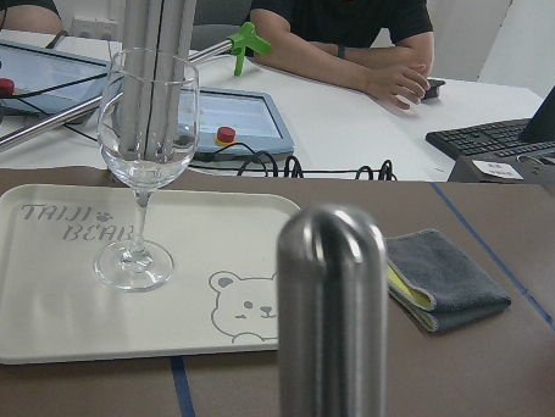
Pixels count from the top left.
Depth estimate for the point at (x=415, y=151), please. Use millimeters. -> roughly 1117 mm
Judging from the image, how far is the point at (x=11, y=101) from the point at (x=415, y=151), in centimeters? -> roughly 72.4 cm
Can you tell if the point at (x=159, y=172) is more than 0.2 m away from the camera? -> yes
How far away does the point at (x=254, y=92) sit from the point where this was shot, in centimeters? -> roughly 110.9 cm
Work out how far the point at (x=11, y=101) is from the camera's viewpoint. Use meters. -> roughly 0.888 m
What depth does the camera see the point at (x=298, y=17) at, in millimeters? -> roughly 1399 mm
